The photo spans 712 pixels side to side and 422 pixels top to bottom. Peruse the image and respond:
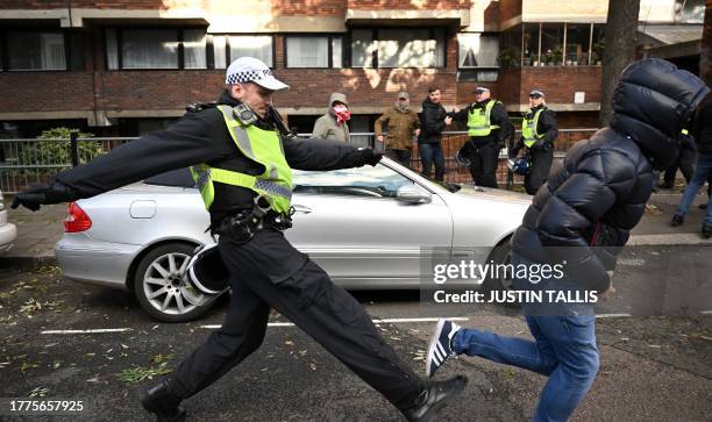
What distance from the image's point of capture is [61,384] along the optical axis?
3.73 metres

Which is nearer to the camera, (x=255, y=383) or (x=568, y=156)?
(x=568, y=156)

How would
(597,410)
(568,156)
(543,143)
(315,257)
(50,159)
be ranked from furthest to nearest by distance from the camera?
(50,159) → (543,143) → (315,257) → (597,410) → (568,156)

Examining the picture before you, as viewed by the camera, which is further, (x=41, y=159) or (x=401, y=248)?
(x=41, y=159)

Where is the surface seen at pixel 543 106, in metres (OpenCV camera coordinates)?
(2.70, -1.50, 8.47)

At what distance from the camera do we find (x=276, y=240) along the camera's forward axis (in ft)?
9.18

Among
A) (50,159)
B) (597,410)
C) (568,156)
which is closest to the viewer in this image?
(568,156)

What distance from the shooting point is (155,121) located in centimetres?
1753

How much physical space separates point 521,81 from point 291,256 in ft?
51.5

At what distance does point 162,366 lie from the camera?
400 cm

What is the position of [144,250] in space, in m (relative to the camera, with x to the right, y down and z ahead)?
(-1.76, 0.33, 4.92)

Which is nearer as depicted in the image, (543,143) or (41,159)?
(543,143)

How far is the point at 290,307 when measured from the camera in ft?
9.12

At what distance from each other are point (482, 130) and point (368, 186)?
14.3 ft

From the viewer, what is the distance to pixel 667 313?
16.2 ft

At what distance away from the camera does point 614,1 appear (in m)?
9.53

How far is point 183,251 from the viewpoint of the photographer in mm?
4930

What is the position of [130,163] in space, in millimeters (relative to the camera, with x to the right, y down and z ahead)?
(-950, -201, 2490)

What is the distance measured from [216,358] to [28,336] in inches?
98.4

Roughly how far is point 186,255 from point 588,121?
16.2 meters

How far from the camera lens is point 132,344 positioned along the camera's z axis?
14.5 feet

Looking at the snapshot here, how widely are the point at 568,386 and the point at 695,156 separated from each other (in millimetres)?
8649

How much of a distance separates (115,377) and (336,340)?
6.18 feet
